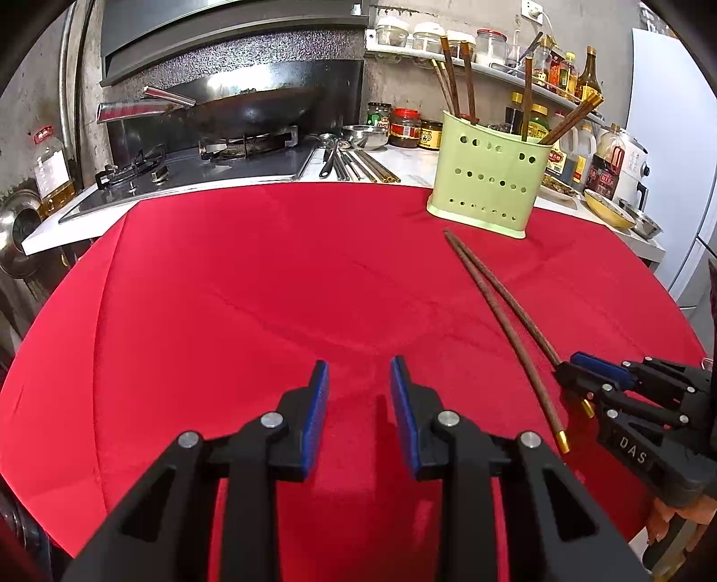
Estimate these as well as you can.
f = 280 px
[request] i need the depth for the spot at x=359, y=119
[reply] Roughly 26.6 inches.
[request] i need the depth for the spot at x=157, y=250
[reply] Roughly 10.0 inches.
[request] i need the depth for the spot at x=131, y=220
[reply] Roughly 12.4 inches.
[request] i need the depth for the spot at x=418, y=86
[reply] Roughly 23.7 inches.
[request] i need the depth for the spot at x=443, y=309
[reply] Roughly 8.2 inches.
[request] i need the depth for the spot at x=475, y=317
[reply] Roughly 8.0 inches.
